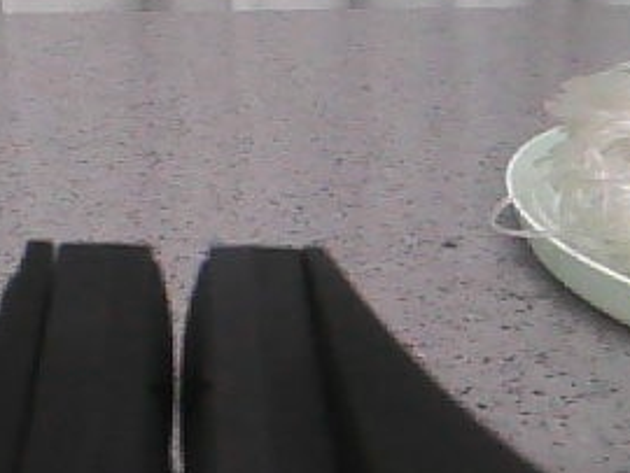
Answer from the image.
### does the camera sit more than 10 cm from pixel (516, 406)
Yep

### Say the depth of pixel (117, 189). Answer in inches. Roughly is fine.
17 in

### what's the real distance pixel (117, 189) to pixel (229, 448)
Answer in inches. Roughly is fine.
14 in

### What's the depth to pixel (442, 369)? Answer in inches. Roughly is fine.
13 in

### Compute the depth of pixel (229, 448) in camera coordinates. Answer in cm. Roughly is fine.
9 cm

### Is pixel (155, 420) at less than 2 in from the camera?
Nope

